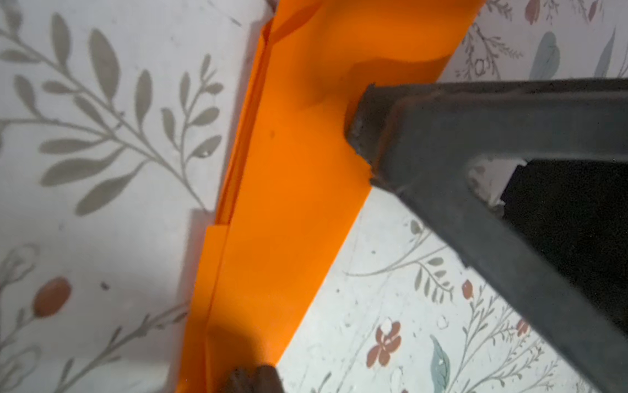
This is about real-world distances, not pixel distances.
1. How far is the spot at x=156, y=75 to the spot at x=118, y=205? Roughly is fine. Don't use digits.
one inch
2. I need the actual distance from the spot at x=159, y=54 to the spot at x=70, y=345, not the on-screen one. Roughly is fine. Don't use digits.
two inches
3. The paper near x=303, y=168: more than 6 inches from the lens or not? Write 1 for yes and 0 for no.
0
4. What's the camera's distance to the spot at x=70, y=345? Roughly is fine. Don't use digits.
three inches
5. Please tell me the depth of the spot at x=156, y=75 as seen from the camera. Roughly is fine. Don't use digits.
three inches
6. I need to know: is the spot at x=128, y=209 over 1.1 inches from the camera? Write 1 for yes and 0 for no.
1
7. distance from camera to the spot at x=286, y=301? Roughly is fine. Don't use digits.
four inches
